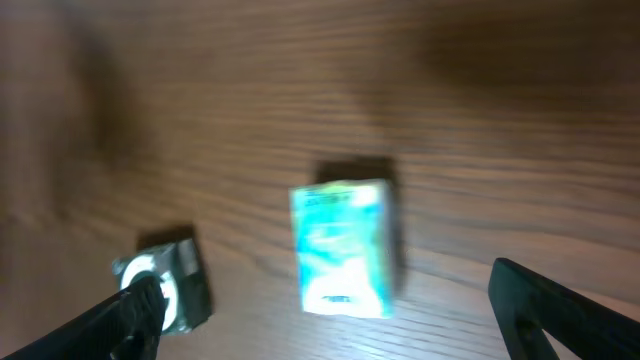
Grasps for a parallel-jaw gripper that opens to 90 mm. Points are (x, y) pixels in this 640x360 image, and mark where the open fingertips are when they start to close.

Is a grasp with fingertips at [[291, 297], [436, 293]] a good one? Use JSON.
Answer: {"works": true}

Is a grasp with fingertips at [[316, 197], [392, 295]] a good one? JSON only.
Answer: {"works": false, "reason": "too_narrow"}

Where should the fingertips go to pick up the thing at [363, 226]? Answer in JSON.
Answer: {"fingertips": [[327, 171], [357, 317]]}

